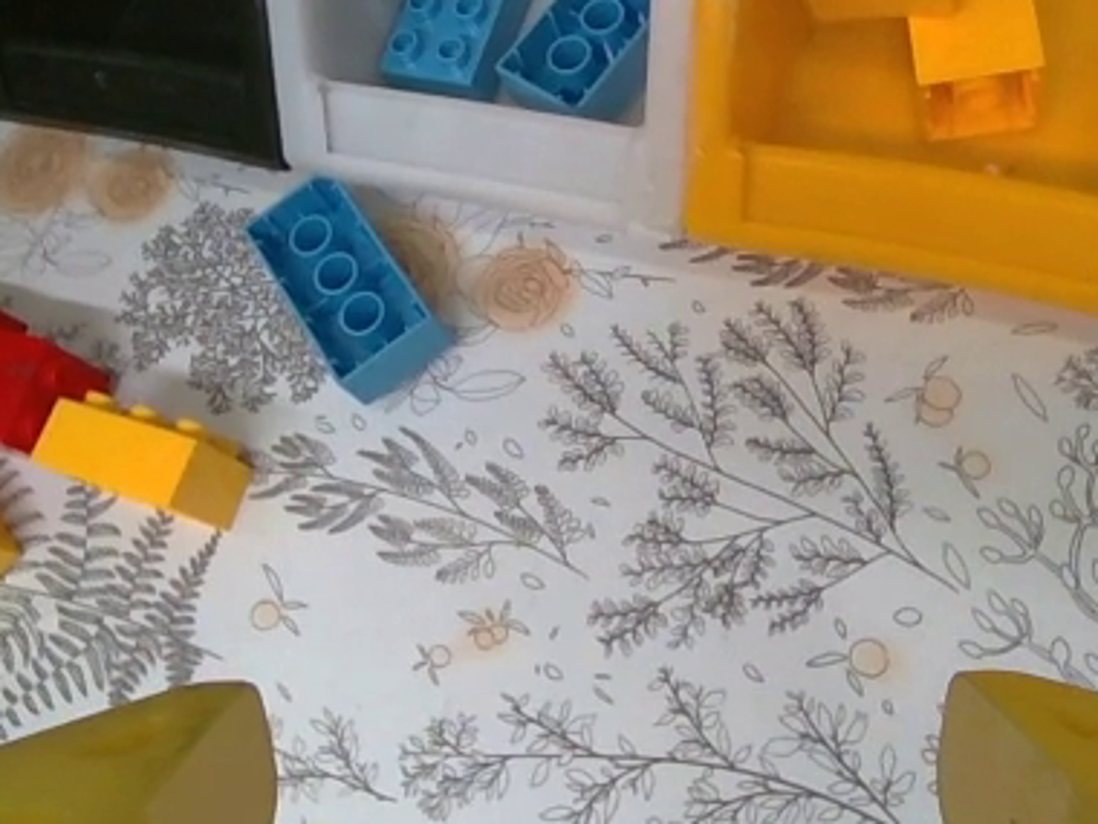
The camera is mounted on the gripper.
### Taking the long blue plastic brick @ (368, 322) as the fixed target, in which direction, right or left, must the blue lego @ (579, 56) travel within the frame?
left

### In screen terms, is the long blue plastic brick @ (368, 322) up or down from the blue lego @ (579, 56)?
down

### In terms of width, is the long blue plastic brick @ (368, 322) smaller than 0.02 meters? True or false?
false

